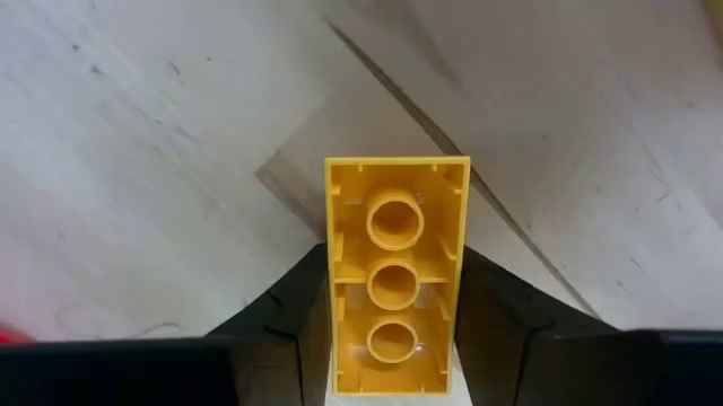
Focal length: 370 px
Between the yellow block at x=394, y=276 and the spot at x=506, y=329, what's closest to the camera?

The spot at x=506, y=329 is nearer.

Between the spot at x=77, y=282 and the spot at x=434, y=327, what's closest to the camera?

The spot at x=434, y=327 is nearer.

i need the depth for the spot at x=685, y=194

The camera is 4.0 in from the spot at x=685, y=194.

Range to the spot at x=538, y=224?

Around 4.2 in.

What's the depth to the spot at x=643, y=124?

About 3.8 in.

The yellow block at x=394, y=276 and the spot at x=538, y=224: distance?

Roughly 1.9 in.

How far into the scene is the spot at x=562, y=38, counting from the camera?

Looks like 3.6 in.

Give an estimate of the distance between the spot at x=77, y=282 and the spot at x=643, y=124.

About 6.9 in, straight-line.

